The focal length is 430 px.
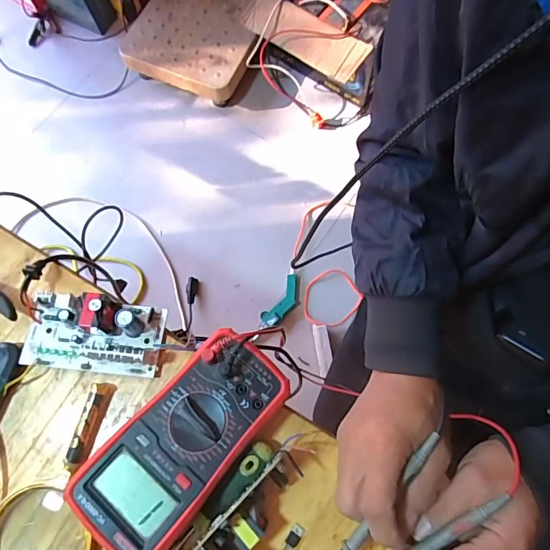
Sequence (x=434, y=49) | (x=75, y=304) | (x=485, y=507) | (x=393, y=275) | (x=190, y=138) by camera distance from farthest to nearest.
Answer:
(x=190, y=138) > (x=75, y=304) > (x=393, y=275) > (x=485, y=507) > (x=434, y=49)

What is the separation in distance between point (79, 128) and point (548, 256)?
1113 mm

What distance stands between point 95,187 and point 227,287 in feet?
1.337

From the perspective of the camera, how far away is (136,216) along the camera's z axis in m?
1.043

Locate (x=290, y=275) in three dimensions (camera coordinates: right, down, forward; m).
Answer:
(0.037, 0.001, 0.979)

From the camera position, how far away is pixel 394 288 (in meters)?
0.373

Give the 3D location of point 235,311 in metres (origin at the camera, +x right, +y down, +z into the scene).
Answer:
(-0.088, 0.082, 0.970)

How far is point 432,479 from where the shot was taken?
0.326 metres

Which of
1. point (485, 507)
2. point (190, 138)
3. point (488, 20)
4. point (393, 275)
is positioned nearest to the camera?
point (488, 20)

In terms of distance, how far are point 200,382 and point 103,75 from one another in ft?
3.541

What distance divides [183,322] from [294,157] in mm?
486

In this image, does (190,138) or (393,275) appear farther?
(190,138)

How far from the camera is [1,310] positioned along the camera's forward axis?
40.1 centimetres

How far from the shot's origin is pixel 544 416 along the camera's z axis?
0.495 metres

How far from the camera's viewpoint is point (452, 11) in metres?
0.215

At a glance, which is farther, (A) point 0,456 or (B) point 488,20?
(A) point 0,456

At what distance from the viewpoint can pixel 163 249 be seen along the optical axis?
1034 millimetres

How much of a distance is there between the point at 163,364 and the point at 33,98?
3.469 feet

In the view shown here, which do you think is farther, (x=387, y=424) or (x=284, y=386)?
(x=284, y=386)

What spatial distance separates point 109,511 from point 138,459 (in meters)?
0.040

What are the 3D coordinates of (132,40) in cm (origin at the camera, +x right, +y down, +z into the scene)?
(-35.7, -58.9, 107.8)

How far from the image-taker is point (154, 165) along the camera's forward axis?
107.3 centimetres

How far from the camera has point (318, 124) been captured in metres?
1.089
